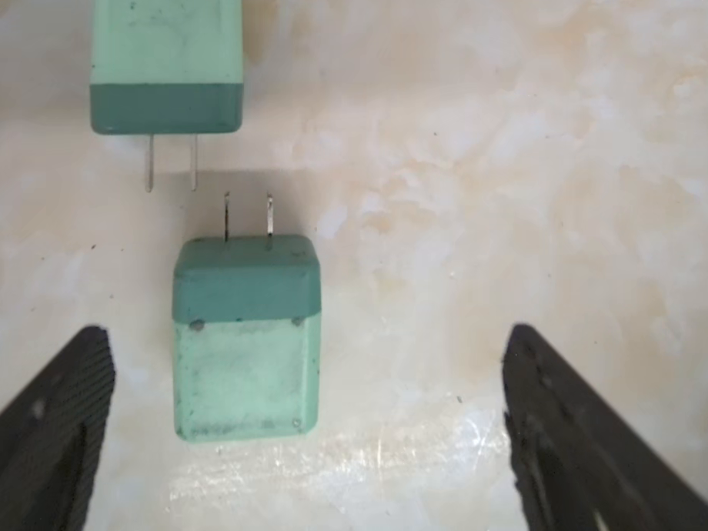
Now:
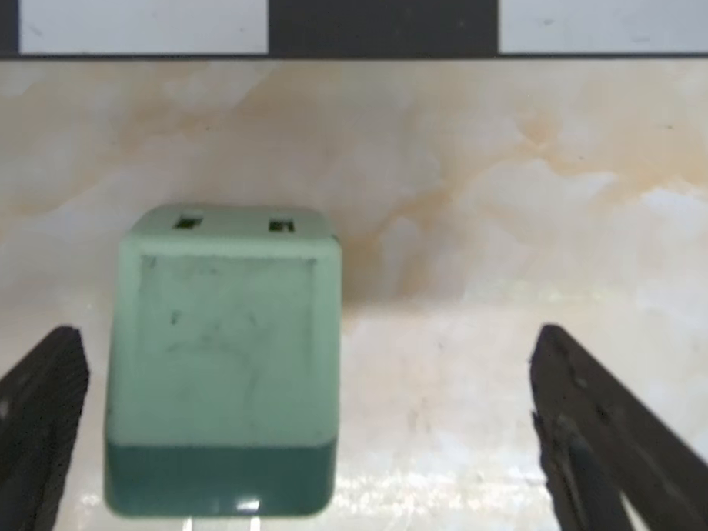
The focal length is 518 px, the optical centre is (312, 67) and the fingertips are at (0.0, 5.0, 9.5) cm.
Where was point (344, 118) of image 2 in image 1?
out of view
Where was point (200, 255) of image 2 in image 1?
out of view
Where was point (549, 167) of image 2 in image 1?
out of view
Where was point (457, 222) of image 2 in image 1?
out of view
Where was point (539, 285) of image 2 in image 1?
[389, 29]
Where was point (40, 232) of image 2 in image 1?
[38, 0]
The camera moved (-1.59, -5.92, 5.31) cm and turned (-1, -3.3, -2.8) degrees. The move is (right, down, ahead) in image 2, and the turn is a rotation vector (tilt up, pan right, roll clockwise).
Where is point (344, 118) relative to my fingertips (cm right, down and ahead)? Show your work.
Same point in image 1: out of view, so can't triangulate
Depth ≈ 11.5 cm
Right of the camera = (x - centre x) · depth / focal length = (344 - 312) · 11.5 / 518 = 0.7 cm
Down from the camera = (y - centre y) · depth / focal length = (118 - 67) · 11.5 / 518 = 1.1 cm
Offset = (right, down, depth) - fingertips = (0.7, 1.1, 11.5) - (0.0, 5.0, 9.5) = (0.7, -3.9, 2.0) cm
Between the fingers? no
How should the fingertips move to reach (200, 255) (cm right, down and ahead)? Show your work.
Same point in image 1: out of view, so can't triangulate
Depth ≈ 8.8 cm
Right of the camera ≈ -1.9 cm
Down from the camera ≈ 3.0 cm
Offset = (right, down, depth) - fingertips = (-1.9, 3.0, 8.8) - (0.0, 5.0, 9.5) = (-1.9, -2.0, -0.7) cm
Between the fingers? no
